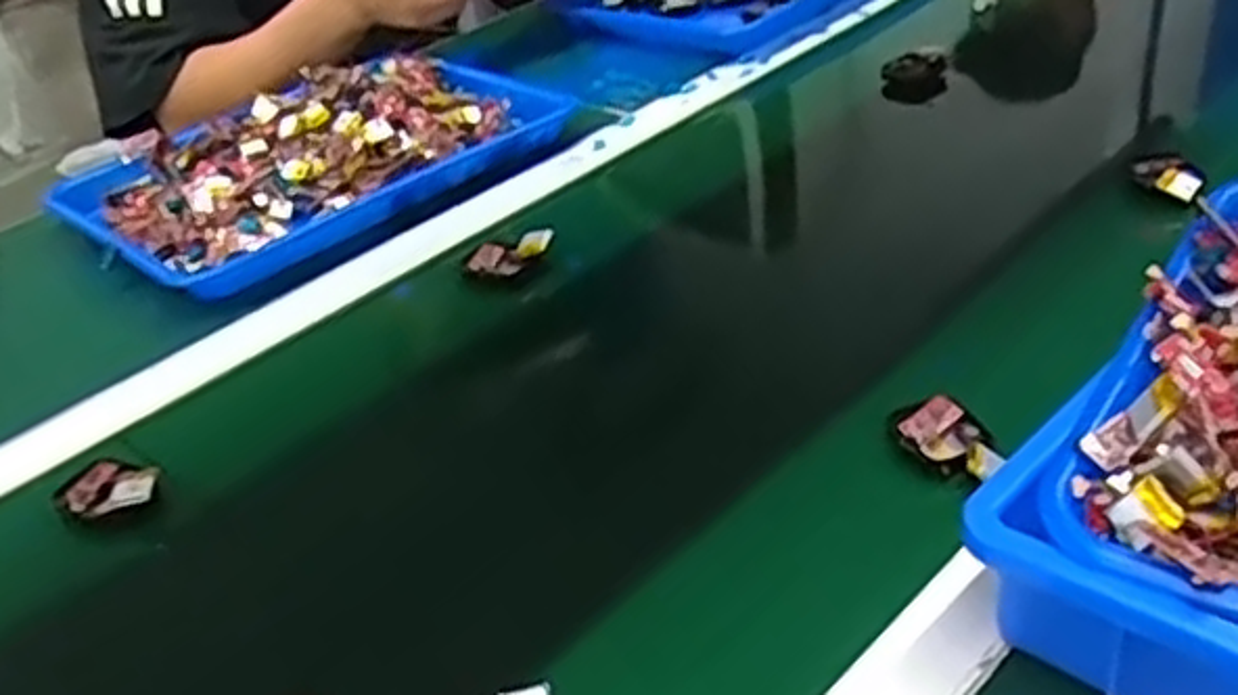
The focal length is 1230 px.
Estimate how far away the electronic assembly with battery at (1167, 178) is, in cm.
74.3
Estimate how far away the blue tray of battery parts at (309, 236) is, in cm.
89.5
